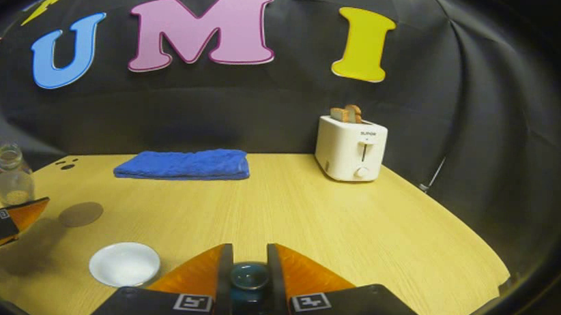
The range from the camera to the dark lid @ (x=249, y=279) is 3.9 inches.
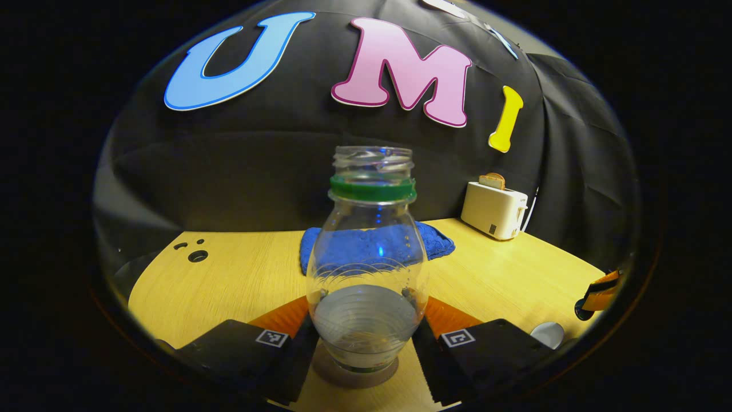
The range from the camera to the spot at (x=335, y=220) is 3.2 inches.
